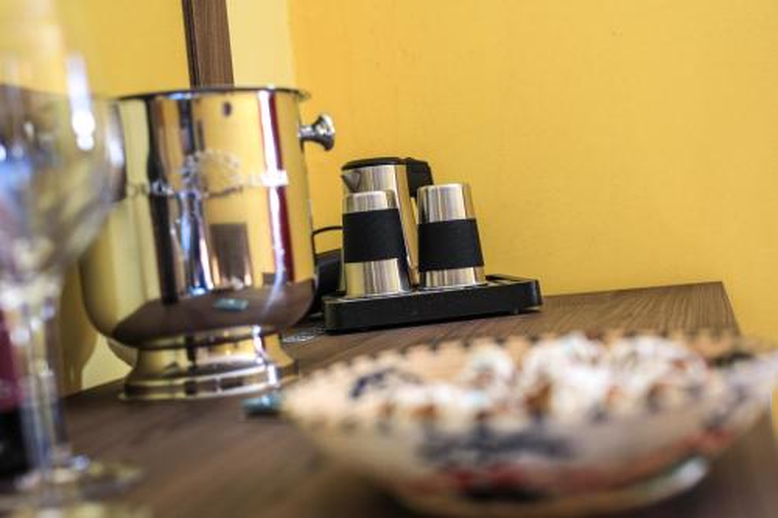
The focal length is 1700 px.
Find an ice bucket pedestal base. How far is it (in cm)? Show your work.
Location: (209, 371)
Edge pixels: (125, 380), (294, 361)
Apparent size = √((294 − 125)² + (380 − 361)²) = 170 px
Real size ≈ 12.2 cm
Distance = focal length × real size / apparent size = 1700 × 12.2 / 170 = 122.0 cm
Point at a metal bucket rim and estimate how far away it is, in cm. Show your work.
Location: (212, 91)
Edge pixels: (119, 98), (307, 92)
Apparent size = √((307 − 119)² + (98 − 92)²) = 188 px
Real size ≈ 13.3 cm
Distance = focal length × real size / apparent size = 1700 × 13.3 / 188 = 120.3 cm
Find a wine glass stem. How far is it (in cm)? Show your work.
Location: (39, 378)
Edge pixels: (33, 290), (47, 481)
Apparent size = √((47 − 33)² + (481 − 290)²) = 192 px
Real size ≈ 10.7 cm
Distance = focal length × real size / apparent size = 1700 × 10.7 / 192 = 94.7 cm
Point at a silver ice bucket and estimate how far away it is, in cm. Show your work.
Location: (206, 240)
Edge pixels: (181, 395), (231, 87)
Apparent size = √((231 − 181)² + (395 − 87)²) = 312 px
Real size ≈ 22.1 cm
Distance = focal length × real size / apparent size = 1700 × 22.1 / 312 = 120.4 cm
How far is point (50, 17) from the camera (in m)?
0.964
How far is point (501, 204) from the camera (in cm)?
184.4
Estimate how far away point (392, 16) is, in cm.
187.5
